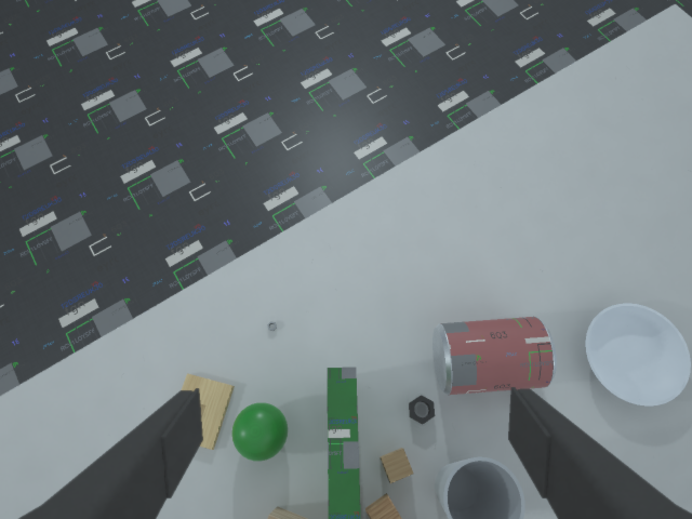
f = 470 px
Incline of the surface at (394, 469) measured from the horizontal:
0°
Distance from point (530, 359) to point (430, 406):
0.115 m
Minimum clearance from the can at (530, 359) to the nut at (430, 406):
0.016 m
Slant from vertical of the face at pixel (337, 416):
90°
